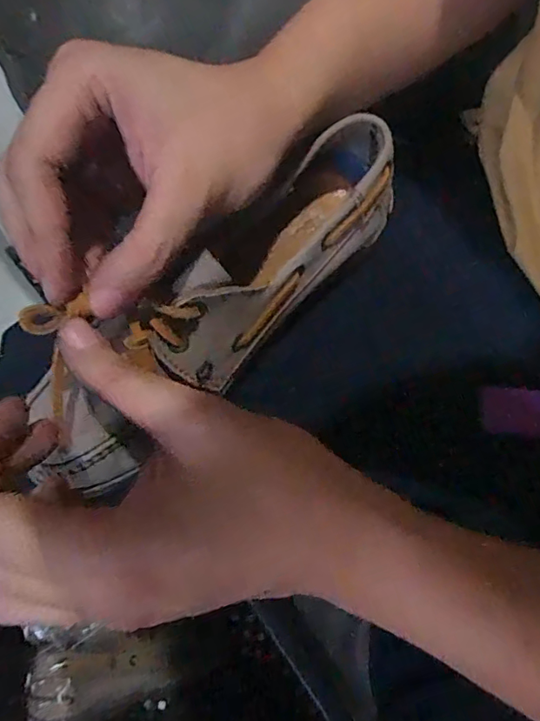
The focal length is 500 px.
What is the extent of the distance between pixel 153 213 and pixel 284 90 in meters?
0.089

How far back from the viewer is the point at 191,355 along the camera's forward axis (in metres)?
0.244

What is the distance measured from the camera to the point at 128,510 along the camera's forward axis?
0.531 ft

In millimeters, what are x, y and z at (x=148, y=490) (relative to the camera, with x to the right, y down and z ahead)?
(-41, 44, 169)

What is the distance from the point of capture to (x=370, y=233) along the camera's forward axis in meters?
0.288

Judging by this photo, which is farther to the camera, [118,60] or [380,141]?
[380,141]

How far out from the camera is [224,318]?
248 mm

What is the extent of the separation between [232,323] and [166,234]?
0.064m

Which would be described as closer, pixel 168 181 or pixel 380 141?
pixel 168 181

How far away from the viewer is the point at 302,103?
0.235m

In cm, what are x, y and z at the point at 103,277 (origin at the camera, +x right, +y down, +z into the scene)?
(-6.6, -3.2, 20.3)

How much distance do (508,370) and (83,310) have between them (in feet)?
0.760

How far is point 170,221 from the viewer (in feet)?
0.660

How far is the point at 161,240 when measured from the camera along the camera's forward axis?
200 millimetres

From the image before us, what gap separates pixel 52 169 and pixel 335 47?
0.148m

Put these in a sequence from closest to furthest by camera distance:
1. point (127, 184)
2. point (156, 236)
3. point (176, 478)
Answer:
point (176, 478) < point (156, 236) < point (127, 184)

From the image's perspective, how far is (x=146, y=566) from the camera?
0.505 feet

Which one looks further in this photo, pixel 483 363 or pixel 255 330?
pixel 483 363

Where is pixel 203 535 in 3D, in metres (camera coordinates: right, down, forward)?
(-0.021, 0.057, 0.162)

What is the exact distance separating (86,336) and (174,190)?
0.067m

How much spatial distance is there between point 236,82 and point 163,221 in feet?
0.258

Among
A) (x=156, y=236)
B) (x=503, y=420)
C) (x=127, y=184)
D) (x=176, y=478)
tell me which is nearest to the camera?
(x=176, y=478)

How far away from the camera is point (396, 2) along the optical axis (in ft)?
0.850
